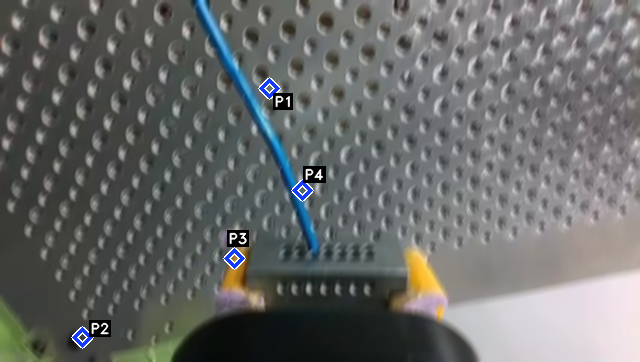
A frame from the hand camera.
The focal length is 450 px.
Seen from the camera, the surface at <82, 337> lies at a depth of 35.4 centimeters.
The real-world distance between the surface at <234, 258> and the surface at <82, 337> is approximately 28.7 centimeters.
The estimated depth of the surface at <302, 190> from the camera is 29.7 centimeters.
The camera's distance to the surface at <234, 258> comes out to 13.4 centimeters.
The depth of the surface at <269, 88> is 25.7 centimeters.
